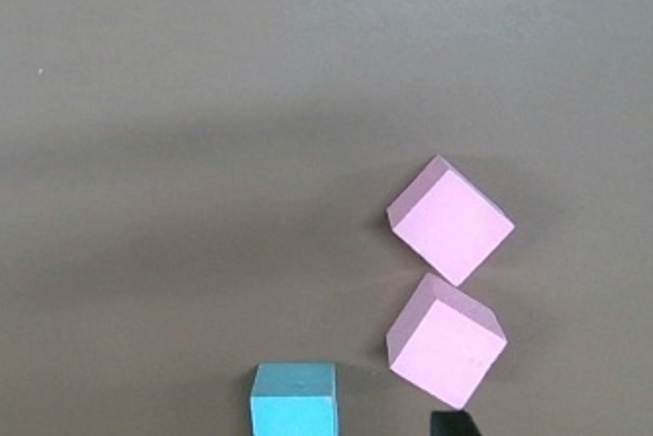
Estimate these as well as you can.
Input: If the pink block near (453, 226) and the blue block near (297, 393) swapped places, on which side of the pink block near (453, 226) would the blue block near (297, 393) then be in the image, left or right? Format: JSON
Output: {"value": "right"}
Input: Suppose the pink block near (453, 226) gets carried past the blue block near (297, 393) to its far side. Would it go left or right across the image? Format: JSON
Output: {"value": "left"}
